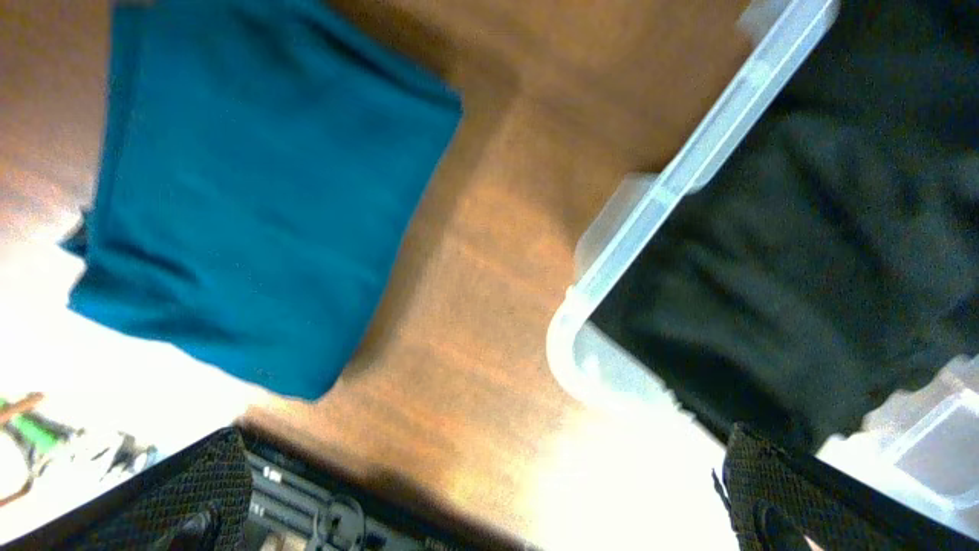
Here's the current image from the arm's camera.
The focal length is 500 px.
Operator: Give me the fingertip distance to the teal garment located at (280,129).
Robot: Roughly 239 mm.
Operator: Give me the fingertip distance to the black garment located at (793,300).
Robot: Roughly 210 mm.
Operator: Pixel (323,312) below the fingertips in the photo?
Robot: No.
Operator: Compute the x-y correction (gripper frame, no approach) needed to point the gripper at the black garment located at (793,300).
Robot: 148 mm right and 45 mm down.
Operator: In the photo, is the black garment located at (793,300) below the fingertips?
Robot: No.
